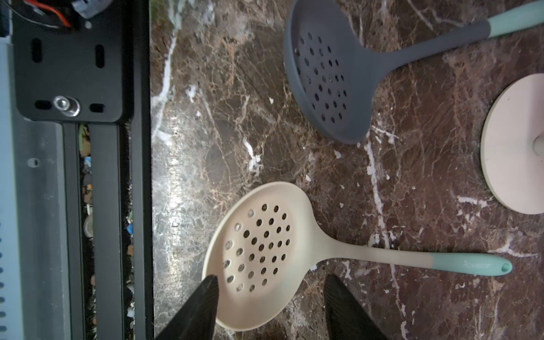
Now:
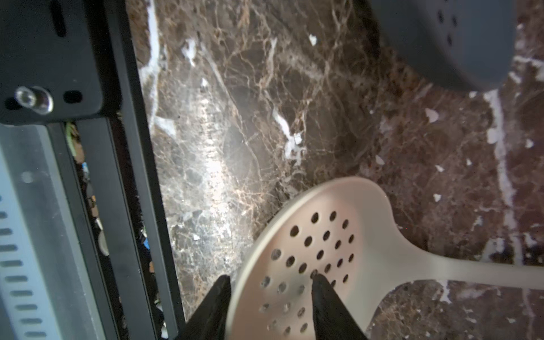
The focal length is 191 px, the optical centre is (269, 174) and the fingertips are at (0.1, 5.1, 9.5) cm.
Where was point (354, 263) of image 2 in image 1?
[289, 246]
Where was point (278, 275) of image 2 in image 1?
[237, 242]
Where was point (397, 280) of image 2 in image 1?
[316, 259]
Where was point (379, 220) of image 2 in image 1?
[305, 216]
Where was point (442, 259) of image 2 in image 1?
[344, 244]
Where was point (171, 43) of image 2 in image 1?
[178, 85]
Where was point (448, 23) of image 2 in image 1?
[339, 107]
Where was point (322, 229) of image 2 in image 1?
[268, 216]
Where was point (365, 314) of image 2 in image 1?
[295, 283]
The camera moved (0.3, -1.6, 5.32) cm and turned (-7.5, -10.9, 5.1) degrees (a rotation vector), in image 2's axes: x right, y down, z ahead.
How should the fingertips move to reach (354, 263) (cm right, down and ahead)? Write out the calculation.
Match in image 1: (289, 246)
Lens distortion: small
Corrected for the turn = (289, 246) rotated by (7.5, 10.9, -5.1) degrees = (331, 217)
Shift in y = 217 - 263 = -46 px
Pixels from centre = 217 - 174 = 43 px
Depth = (focal length · move down - pixels from centre · move ahead) / shift = (191 · (-1.6) - 43 · 5.32) / (-46) = (-305.6 - 228.76) / (-46) = -534.36 / (-46) = 11.6 cm
Right of the camera ≈ 5.2 cm
Down from the camera ≈ 5.0 cm
Offset = (right, down, depth) - fingertips = (5.2, 5.0, 11.6) - (0.1, 5.1, 9.5) = (5.1, -0.1, 2.1) cm
Would the fingertips close on that exact spot? no
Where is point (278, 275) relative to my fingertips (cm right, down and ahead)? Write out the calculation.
Match in image 1: (237, 242)
Lens distortion: small
Corrected for the turn = (237, 242) rotated by (7.5, 10.9, -5.1) degrees = (279, 215)
Shift in y = 215 - 275 = -60 px
Pixels from centre = 215 - 174 = 41 px
Depth = (focal length · move down - pixels from centre · move ahead) / shift = (191 · (-1.6) - 41 · 5.32) / (-60) = (-305.6 - 218.12) / (-60) = -523.72 / (-60) = 8.7 cm
Right of the camera ≈ 0.4 cm
Down from the camera ≈ 4.3 cm
Offset = (right, down, depth) - fingertips = (0.4, 4.3, 8.7) - (0.1, 5.1, 9.5) = (0.3, -0.8, -0.8) cm
Would the fingertips close on that exact spot? maybe
